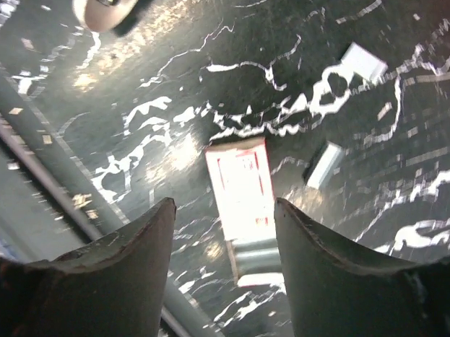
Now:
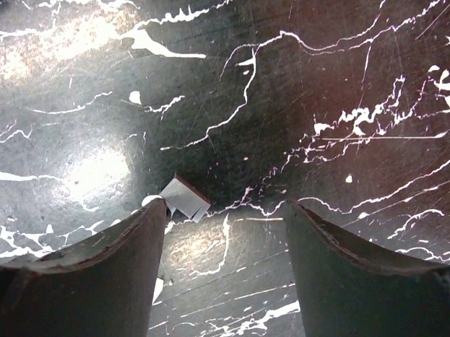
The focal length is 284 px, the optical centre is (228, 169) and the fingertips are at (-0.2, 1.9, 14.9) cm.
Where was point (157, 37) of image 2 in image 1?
out of view
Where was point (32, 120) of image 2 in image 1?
[235, 15]
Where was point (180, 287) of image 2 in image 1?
[356, 154]
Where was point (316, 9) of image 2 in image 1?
out of view
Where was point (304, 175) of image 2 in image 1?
out of view
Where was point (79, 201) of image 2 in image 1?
[271, 81]
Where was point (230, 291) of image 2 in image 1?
[401, 153]
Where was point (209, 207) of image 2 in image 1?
[382, 71]
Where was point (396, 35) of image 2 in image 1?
out of view
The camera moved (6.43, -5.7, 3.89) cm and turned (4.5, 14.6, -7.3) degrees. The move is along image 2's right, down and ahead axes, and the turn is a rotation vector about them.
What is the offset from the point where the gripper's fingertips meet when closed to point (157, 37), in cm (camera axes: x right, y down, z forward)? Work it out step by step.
In image 1: out of view, so can't triangulate
Depth by eye: about 13.1 cm
Right of the camera = (x - centre x) * depth / focal length = (157 - 228) * 13.1 / 284 = -3.3 cm
Down from the camera = (y - centre y) * depth / focal length = (37 - 169) * 13.1 / 284 = -6.1 cm
Offset = (right, down, depth) - fingertips = (-3.3, -6.1, 13.1) - (-0.2, 1.9, 14.9) = (-3.1, -8.0, -1.8) cm
Would the fingertips close on that exact spot? no
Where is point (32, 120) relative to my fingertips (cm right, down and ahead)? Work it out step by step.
In image 1: (235, 15)
Lens distortion: small
Without the rotation = (235, 15) rotated by (-4.5, -14.6, 7.3) degrees = (181, 38)
Parallax in x = 181 - 32 = 149 px
Pixels from centre = 181 - 228 = -47 px
Depth = (focal length * move right - pixels from centre * move ahead) / parallax = (284 * 6.43 - (-47) * 3.89) / 149 = (1826.12 - (-182.83)) / 149 = 2008.95 / 149 = 13.5 cm
Right of the camera: about -9.5 cm
Down from the camera: about -2.4 cm
Offset = (right, down, depth) - fingertips = (-9.5, -2.4, 13.5) - (-0.2, 1.9, 14.9) = (-9.3, -4.3, -1.4) cm
Would the fingertips close on that exact spot? no
